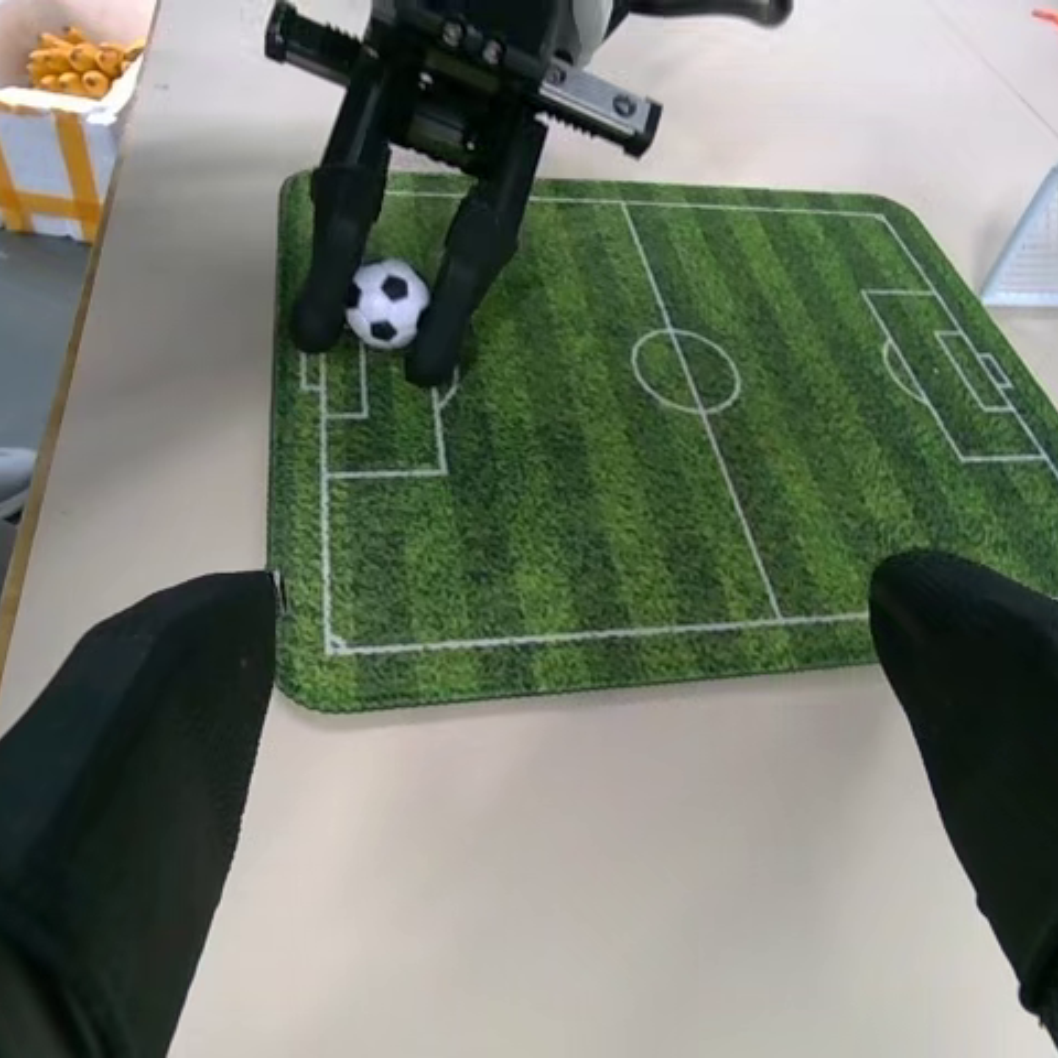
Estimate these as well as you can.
The width across the soccer ball at (x=389, y=305) works out to 1.8 cm.
Of the white box at (x=23, y=78) and the soccer ball at (x=389, y=305), the shallower in depth is the soccer ball.
From the white box at (x=23, y=78) to the soccer ball at (x=389, y=305) it is 145.4 cm.
